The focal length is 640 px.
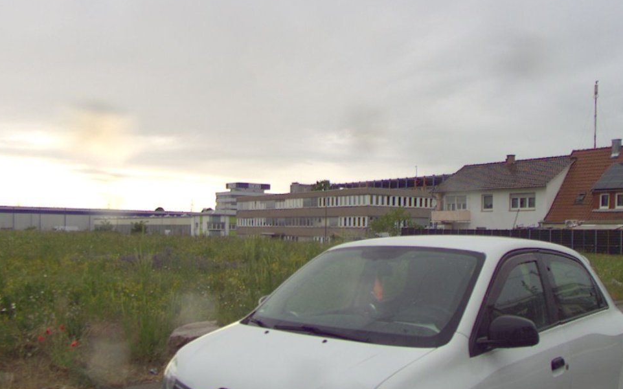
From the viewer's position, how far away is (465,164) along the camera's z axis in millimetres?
65381

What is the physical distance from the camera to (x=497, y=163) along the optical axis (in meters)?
61.9

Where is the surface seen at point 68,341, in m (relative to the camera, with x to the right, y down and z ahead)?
(-2.55, 1.48, 6.46)

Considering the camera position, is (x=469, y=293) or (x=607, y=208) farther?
(x=607, y=208)

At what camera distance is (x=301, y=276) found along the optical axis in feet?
13.2

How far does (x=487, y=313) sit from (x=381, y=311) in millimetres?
721

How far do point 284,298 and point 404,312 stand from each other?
1055mm

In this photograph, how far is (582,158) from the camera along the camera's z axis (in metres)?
55.0

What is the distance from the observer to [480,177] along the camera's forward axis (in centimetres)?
6079

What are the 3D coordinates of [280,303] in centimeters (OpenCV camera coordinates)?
(-20, 66, 399)

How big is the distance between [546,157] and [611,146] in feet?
18.6

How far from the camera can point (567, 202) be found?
52880 millimetres

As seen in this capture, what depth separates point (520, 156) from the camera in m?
60.8

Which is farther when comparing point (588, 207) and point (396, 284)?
point (588, 207)

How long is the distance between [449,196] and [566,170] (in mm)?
10873

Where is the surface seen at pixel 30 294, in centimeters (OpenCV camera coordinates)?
(-399, 137, 874)

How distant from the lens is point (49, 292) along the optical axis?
8.71 m

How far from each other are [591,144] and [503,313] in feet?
182

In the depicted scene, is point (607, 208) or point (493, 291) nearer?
point (493, 291)

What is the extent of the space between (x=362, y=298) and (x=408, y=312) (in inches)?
13.1

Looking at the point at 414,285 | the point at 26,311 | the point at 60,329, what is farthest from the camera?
the point at 26,311

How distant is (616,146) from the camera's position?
53.3 m

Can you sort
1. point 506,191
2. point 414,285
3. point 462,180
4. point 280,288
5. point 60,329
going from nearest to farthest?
point 280,288 → point 414,285 → point 60,329 → point 506,191 → point 462,180
